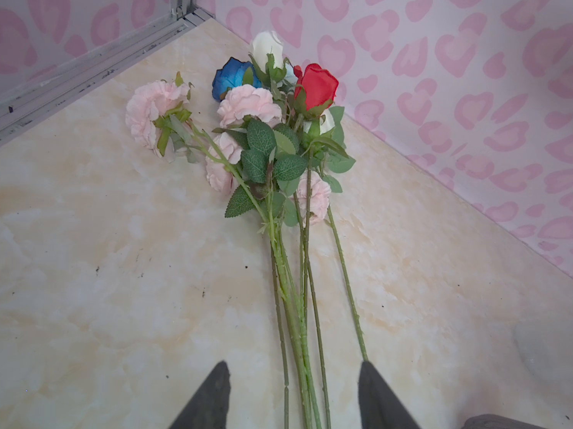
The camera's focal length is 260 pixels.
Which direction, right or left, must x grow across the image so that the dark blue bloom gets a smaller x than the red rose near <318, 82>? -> right
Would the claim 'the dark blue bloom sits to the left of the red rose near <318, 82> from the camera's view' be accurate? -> yes
